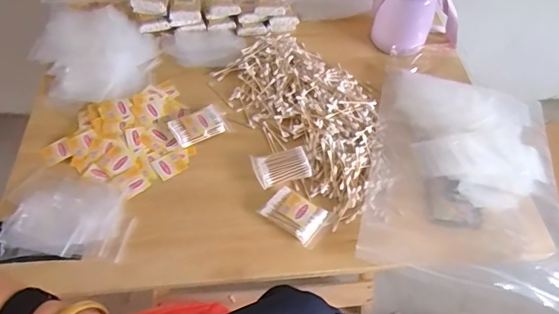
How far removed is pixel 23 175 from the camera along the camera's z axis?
26.04 inches

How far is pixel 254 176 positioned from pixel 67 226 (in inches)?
10.07

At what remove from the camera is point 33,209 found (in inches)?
23.98

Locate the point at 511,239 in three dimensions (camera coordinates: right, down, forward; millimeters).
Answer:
(307, 109, 595)

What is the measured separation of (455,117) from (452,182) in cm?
12.2

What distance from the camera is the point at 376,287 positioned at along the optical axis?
3.497 ft

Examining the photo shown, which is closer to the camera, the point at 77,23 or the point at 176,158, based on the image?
the point at 176,158

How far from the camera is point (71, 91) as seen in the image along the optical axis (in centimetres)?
76.8

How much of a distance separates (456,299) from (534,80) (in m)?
0.831

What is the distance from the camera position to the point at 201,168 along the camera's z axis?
68.6cm

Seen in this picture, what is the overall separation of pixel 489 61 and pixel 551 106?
0.929 ft

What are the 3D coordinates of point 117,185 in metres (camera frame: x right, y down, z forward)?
(-0.228, 0.040, 0.650)

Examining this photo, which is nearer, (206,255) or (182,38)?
(206,255)

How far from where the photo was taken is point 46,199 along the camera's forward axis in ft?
2.020

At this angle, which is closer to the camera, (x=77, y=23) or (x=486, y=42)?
(x=77, y=23)

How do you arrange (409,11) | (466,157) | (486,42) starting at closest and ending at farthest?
(466,157) → (409,11) → (486,42)

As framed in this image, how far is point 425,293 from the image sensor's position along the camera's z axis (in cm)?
109.4

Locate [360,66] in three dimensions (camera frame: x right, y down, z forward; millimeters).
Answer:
(150, -169, 843)

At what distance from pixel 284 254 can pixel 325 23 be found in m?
0.498

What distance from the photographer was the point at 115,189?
0.640 m

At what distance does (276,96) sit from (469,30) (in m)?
0.915

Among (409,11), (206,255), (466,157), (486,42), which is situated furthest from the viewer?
(486,42)

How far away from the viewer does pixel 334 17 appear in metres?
0.935
